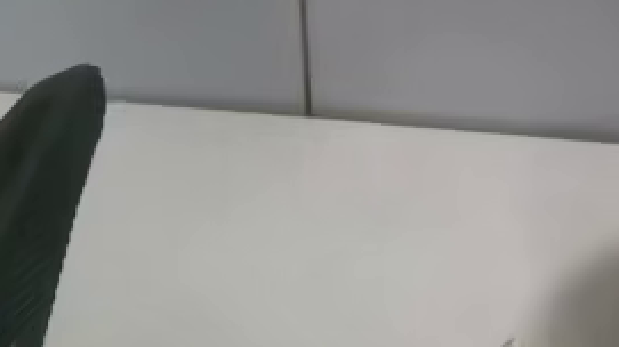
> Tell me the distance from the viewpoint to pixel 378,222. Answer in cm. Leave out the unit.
36.5
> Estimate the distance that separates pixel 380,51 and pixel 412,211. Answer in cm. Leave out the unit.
8.0
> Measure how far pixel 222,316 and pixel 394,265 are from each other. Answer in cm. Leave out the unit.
8.2
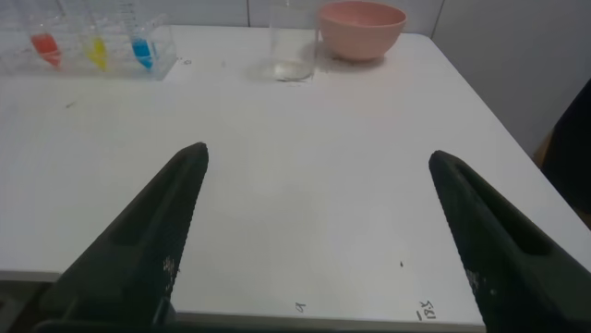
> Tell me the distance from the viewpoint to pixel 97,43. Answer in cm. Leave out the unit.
44.5
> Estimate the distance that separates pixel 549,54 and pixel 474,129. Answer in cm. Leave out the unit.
48.5
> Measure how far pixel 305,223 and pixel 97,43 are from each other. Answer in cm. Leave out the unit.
42.3
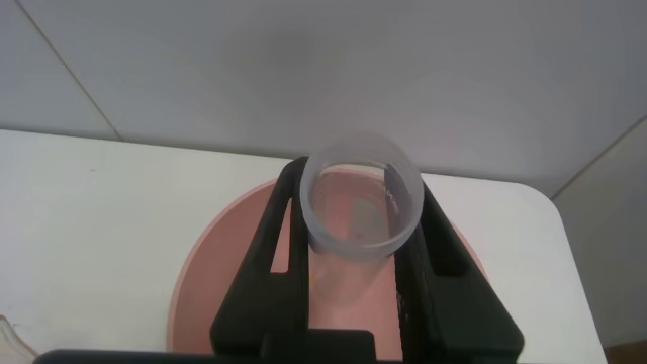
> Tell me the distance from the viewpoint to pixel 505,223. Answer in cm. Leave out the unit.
25.5
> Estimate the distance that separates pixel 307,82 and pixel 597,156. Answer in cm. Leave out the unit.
21.9
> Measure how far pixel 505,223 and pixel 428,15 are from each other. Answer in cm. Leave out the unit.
17.0
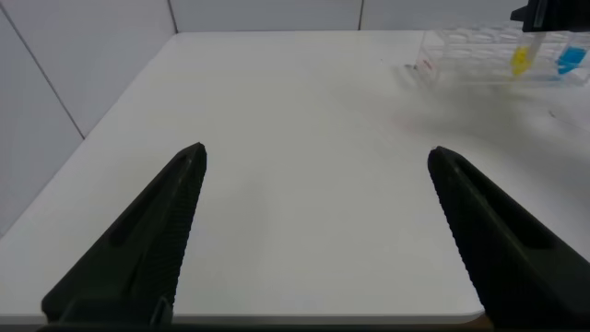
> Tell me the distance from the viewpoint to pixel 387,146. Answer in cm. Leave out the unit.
35.3
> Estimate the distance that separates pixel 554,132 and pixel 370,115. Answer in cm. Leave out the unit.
22.7
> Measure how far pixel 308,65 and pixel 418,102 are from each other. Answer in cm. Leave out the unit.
19.3
